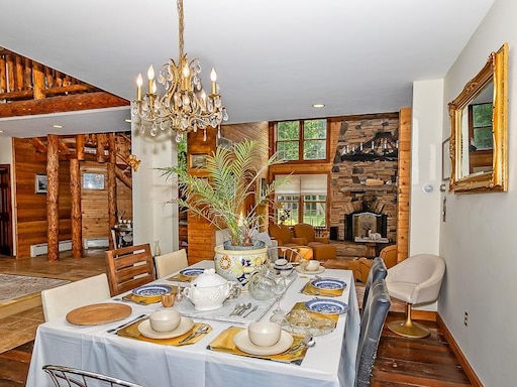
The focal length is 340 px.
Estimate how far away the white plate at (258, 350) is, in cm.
127.2
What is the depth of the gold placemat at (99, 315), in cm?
159.8
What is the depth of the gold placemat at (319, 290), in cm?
203.2
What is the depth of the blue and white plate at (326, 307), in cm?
172.9
